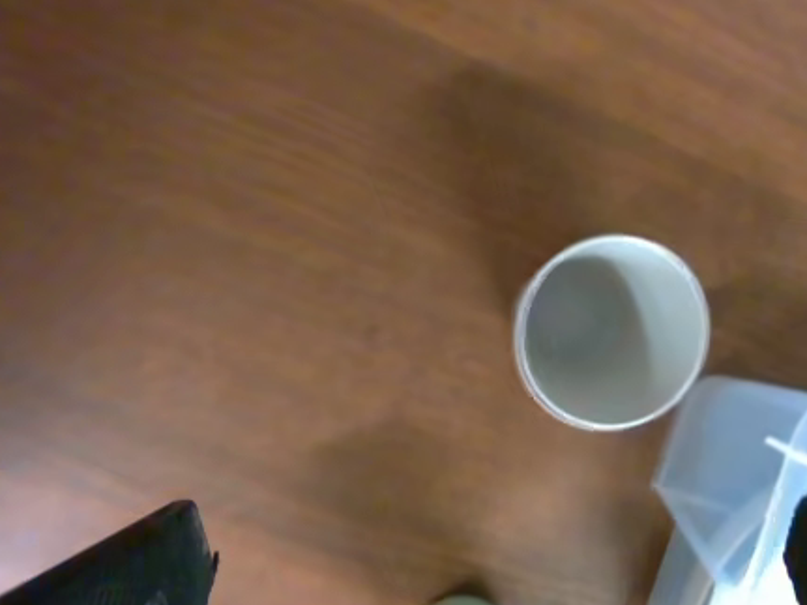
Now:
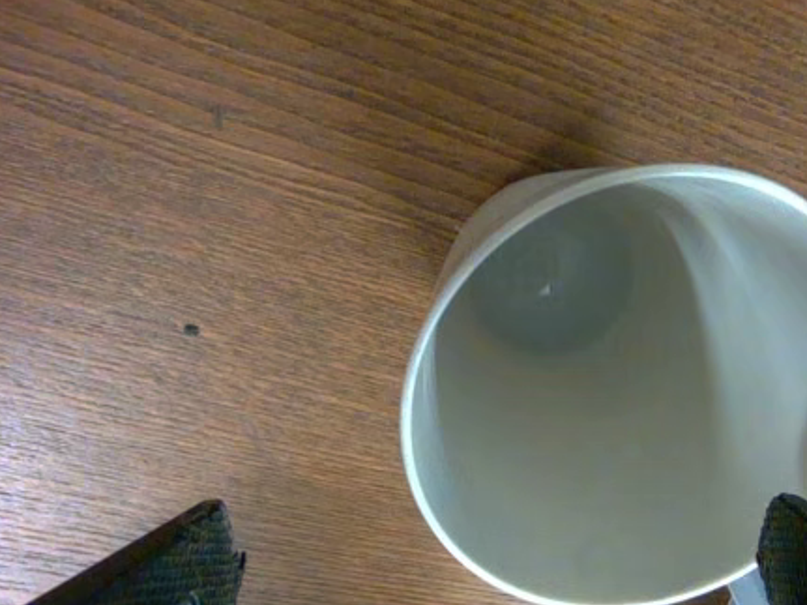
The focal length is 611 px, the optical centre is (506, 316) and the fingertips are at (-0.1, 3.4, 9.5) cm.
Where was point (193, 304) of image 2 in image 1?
[374, 318]
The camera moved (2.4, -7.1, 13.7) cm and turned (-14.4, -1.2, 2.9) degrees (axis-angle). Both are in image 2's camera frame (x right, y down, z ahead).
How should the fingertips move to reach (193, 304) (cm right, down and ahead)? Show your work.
In image 1: (374, 318)
Lens distortion: small
Corrected for the turn = (374, 318) rotated by (14.4, 1.2, -2.9) degrees = (380, 168)
Shift in x = 380 - 193 = 187 px
Pixels from centre = 380 - 506 = -126 px
Depth = (focal length * move right - pixels from centre * move ahead) / shift = (611 * 2.4 - (-126) * 13.7) / 187 = (1466.4 - (-1726.2)) / 187 = 3192.6 / 187 = 17.1 cm
Right of the camera = (x - centre x) * depth / focal length = (193 - 506) * 17.1 / 611 = -8.8 cm
Down from the camera = (y - centre y) * depth / focal length = (304 - 316) * 17.1 / 611 = -0.3 cm
Offset = (right, down, depth) - fingertips = (-8.8, -0.3, 17.1) - (-0.1, 3.4, 9.5) = (-8.7, -3.7, 7.6) cm
If I closed now, would that point be between the fingertips? no
